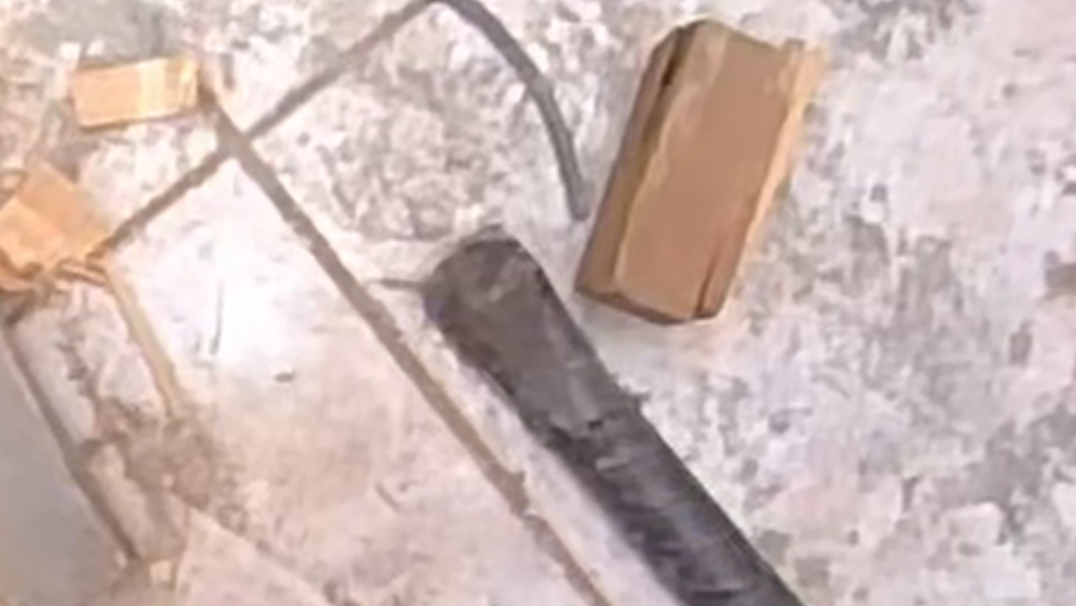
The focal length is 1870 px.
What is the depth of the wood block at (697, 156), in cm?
43.6
